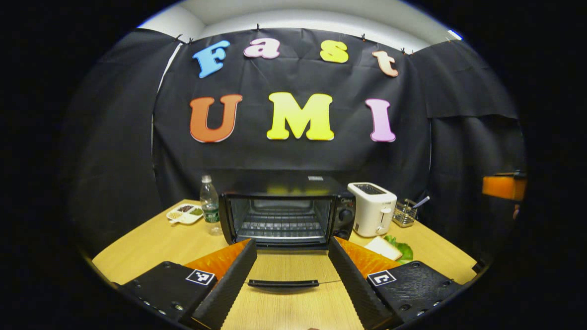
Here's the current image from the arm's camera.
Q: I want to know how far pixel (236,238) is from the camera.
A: 35.1 centimeters
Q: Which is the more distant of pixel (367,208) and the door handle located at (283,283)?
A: pixel (367,208)
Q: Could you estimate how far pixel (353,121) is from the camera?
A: 75.8 centimeters
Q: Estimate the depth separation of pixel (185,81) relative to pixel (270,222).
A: 20.5 centimeters
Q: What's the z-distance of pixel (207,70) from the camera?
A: 67.9 centimeters
